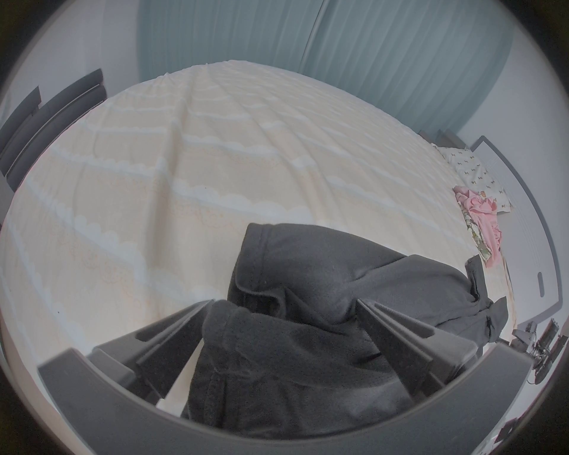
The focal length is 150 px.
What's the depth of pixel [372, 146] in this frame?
27.9 cm.
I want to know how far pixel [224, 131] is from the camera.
17.2 cm.
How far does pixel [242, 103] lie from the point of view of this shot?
23.2 cm.
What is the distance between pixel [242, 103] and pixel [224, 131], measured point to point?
12.2 cm.
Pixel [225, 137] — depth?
16.6 cm.
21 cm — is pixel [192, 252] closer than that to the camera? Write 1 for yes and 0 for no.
1
